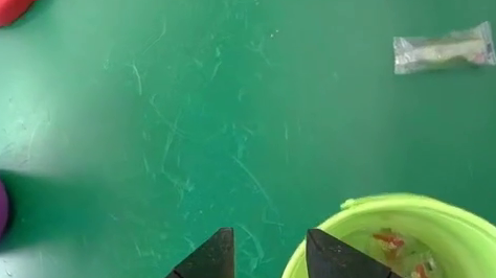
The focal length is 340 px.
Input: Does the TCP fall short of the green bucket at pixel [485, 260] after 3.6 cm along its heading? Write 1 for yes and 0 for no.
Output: 1
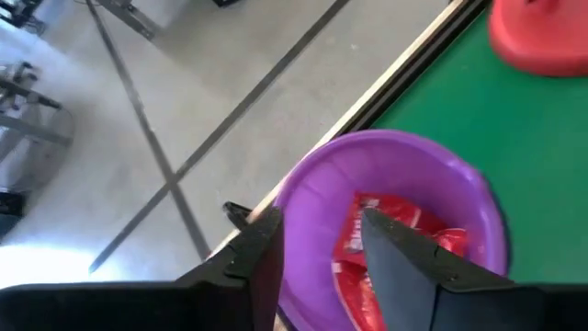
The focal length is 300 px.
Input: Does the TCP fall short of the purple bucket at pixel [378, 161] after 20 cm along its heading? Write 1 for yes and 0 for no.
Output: 0
